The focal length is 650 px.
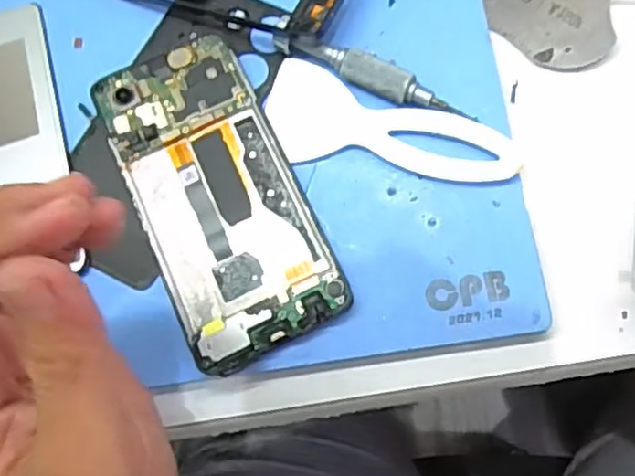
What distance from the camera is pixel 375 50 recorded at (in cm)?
32.7

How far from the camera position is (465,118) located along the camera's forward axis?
0.993 ft

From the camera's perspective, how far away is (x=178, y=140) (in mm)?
321

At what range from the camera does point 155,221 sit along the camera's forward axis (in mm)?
311

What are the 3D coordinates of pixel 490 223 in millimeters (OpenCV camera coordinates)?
(81, -7, 294)

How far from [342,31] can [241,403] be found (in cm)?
18.8

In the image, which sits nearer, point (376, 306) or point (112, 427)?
point (112, 427)

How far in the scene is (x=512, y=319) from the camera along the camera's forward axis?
0.28 metres

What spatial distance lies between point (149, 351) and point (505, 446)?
782 mm

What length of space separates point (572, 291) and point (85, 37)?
281mm

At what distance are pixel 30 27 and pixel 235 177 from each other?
147 mm

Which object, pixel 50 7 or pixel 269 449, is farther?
pixel 269 449

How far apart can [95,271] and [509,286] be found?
0.19 meters

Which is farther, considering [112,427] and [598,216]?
[598,216]

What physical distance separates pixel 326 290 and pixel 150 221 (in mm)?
90

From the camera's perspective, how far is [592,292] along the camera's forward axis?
28.6 cm

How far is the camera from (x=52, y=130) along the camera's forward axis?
33.8 centimetres

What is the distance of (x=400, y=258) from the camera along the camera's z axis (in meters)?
0.30

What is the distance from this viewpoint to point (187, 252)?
0.30m

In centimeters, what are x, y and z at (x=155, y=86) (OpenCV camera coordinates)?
(-7.8, -7.6, 33.0)

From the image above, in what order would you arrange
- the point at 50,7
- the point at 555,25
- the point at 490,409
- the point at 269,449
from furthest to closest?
the point at 490,409
the point at 269,449
the point at 50,7
the point at 555,25

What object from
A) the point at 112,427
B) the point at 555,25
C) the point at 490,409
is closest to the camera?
the point at 112,427

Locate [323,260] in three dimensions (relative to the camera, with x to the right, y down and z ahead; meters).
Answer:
(0.004, 0.010, 0.295)
